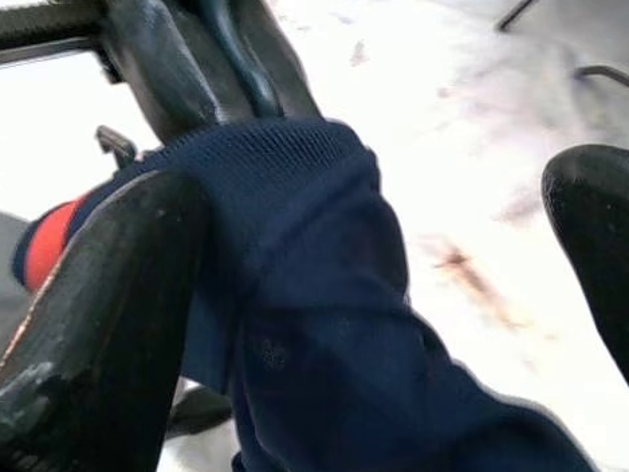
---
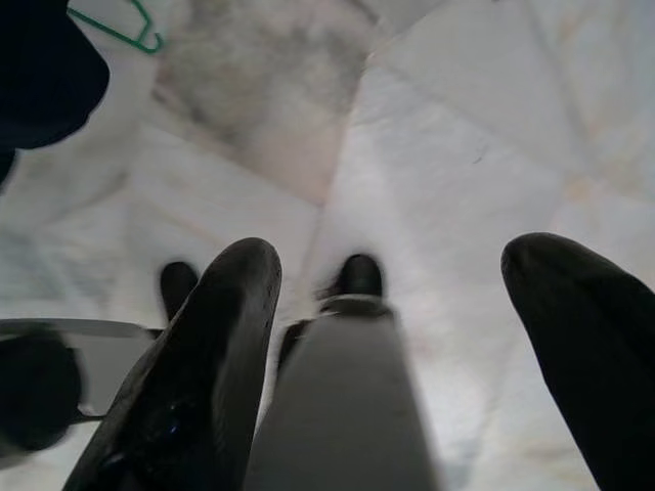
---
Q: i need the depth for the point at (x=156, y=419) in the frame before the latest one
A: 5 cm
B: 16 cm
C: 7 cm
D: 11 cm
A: C
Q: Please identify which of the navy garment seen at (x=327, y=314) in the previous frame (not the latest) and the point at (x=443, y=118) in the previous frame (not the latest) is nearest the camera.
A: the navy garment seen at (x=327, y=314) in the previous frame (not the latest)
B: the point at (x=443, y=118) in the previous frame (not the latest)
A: A
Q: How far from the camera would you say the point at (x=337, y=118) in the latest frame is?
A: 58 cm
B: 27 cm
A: A
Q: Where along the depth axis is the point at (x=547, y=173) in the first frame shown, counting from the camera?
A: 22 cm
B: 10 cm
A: B
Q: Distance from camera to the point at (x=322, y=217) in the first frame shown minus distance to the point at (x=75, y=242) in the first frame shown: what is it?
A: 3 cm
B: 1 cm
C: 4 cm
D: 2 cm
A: C
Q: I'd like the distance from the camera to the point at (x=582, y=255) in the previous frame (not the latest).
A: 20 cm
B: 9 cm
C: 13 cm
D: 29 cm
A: B
